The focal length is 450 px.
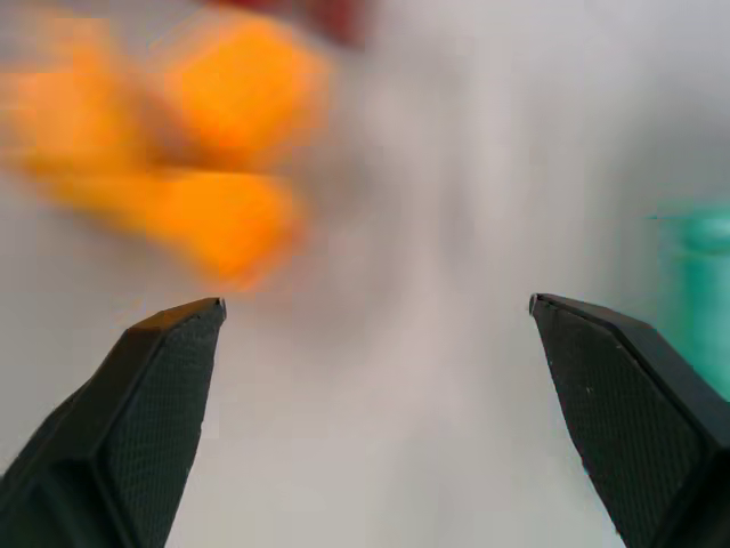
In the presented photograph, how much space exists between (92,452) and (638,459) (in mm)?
76

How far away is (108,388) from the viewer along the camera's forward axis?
63 millimetres

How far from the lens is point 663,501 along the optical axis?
0.062 meters

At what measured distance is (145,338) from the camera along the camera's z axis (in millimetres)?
73

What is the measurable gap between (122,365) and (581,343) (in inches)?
3.06

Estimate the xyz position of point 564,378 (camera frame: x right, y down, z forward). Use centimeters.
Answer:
(4.1, 2.1, 8.9)

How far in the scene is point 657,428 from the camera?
6.3cm

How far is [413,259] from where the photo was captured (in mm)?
162

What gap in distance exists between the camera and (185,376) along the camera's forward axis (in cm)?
7.9

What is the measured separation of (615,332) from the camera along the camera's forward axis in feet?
0.241

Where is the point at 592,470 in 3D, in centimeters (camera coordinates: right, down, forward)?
(4.1, 3.5, 7.8)

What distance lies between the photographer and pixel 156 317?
0.083 meters

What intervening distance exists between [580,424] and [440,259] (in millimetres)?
88

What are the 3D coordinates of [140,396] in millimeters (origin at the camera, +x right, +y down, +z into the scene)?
(-31, 18, 64)

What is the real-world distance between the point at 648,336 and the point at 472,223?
0.326ft

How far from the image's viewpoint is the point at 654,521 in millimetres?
63
